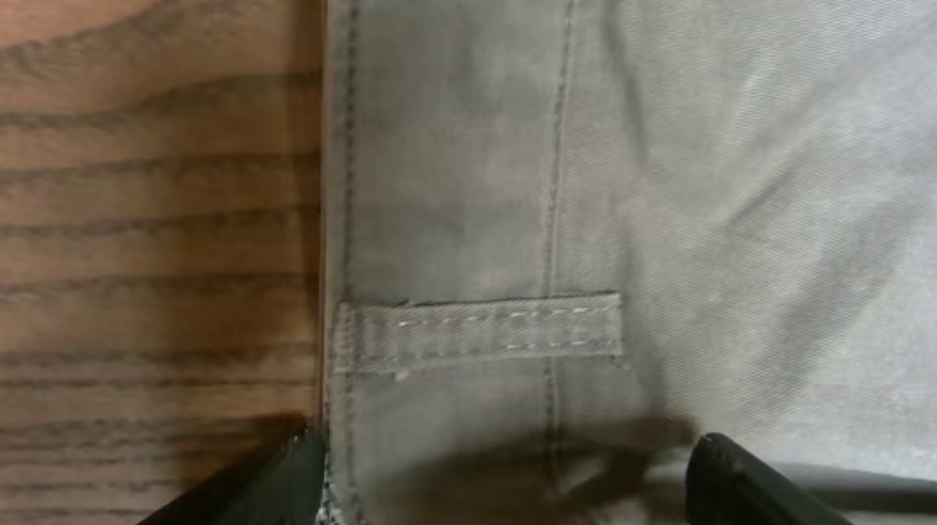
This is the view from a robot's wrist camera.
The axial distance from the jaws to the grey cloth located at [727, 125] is 1.4in.
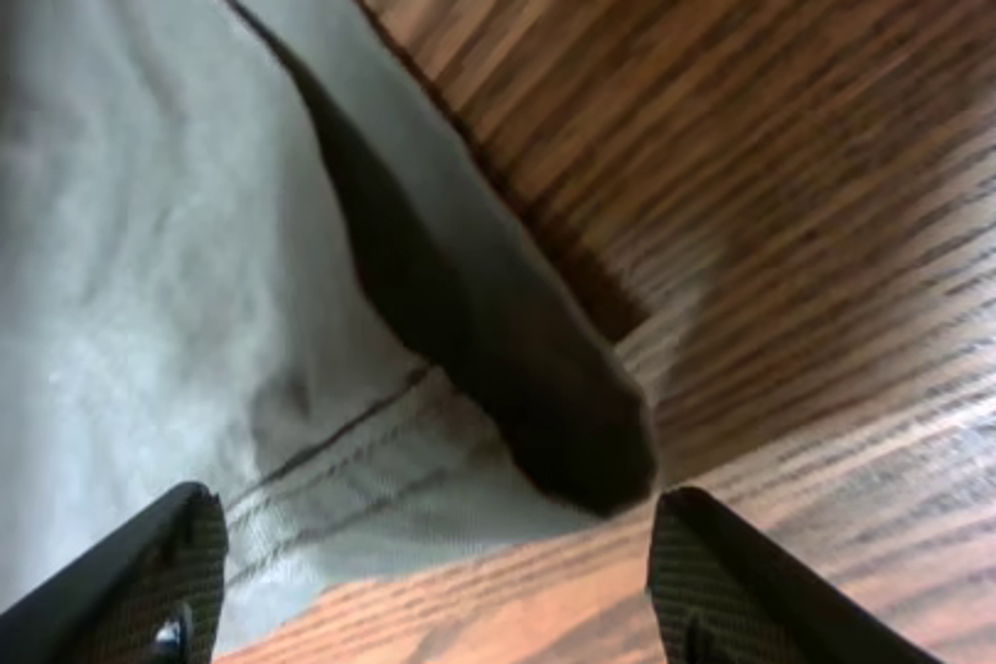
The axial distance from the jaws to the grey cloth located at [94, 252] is 1.1in.
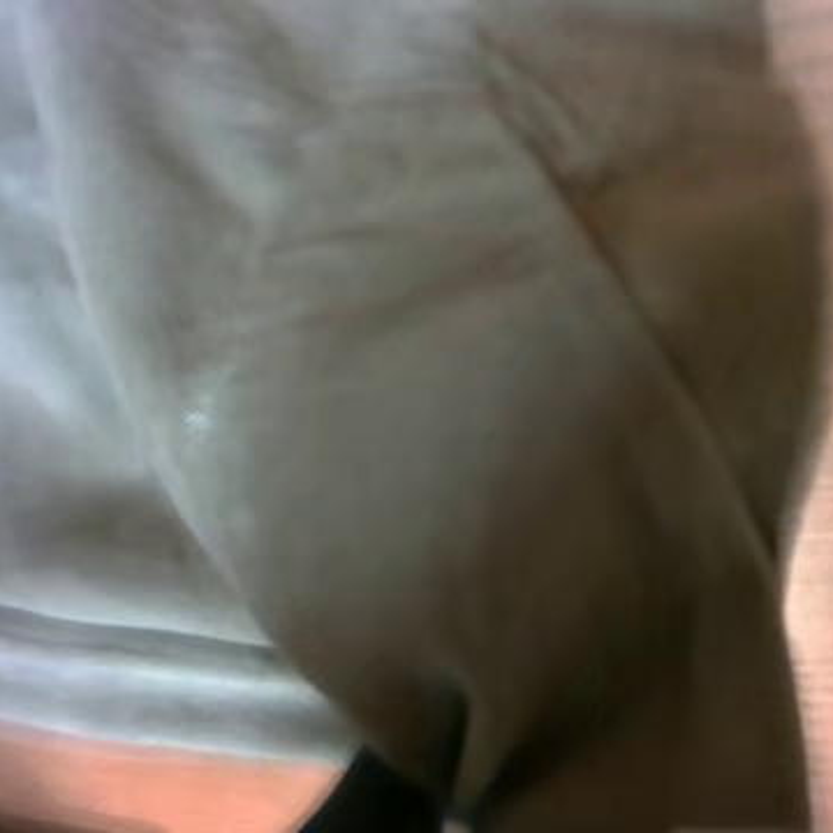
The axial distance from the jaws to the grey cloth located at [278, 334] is 6.4in.
